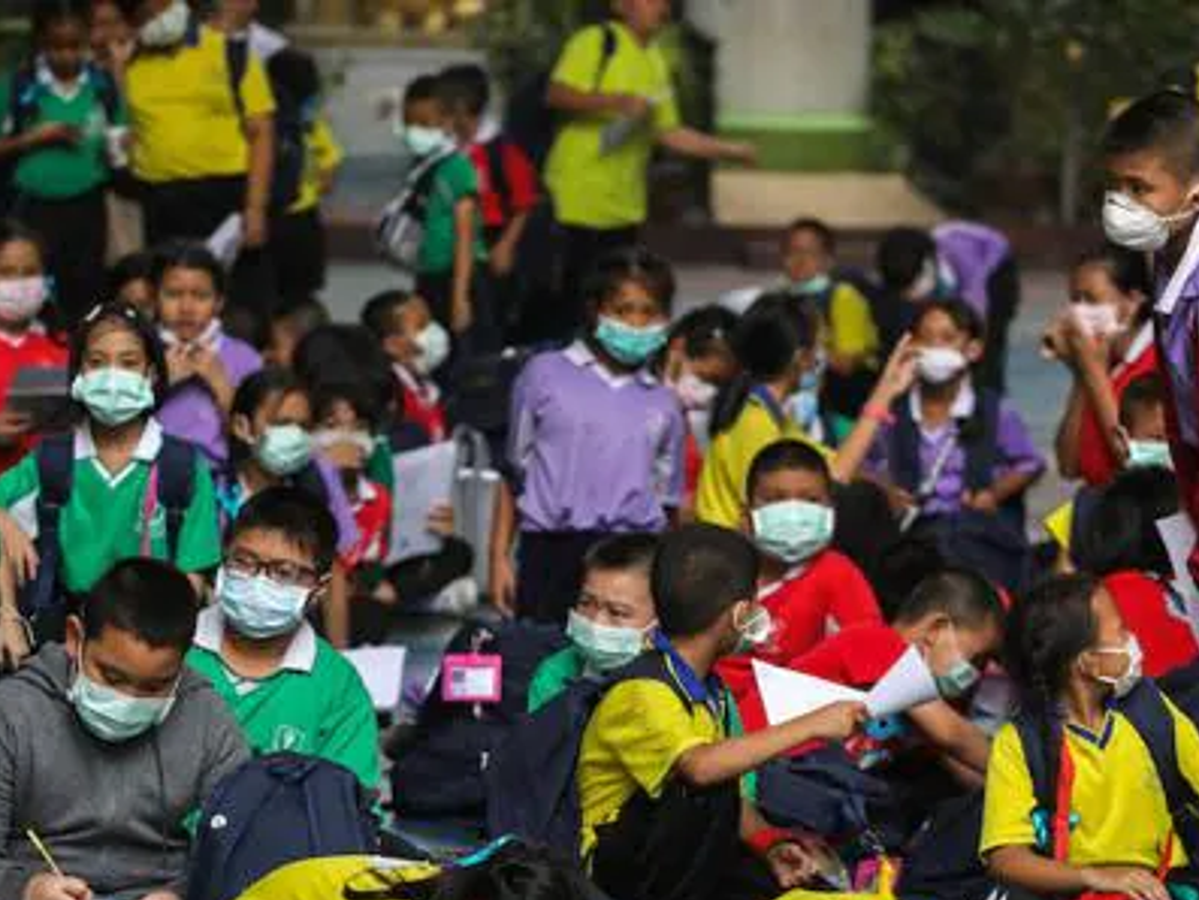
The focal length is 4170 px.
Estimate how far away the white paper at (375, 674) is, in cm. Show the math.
Endpoints: (377, 645), (377, 711)
Real size ≈ 17.3 cm
Size in the image = 711 - 645 = 66 px
Distance = focal length * real size / size in the image = 4170 * 17.3 / 66 = 1093.0 cm
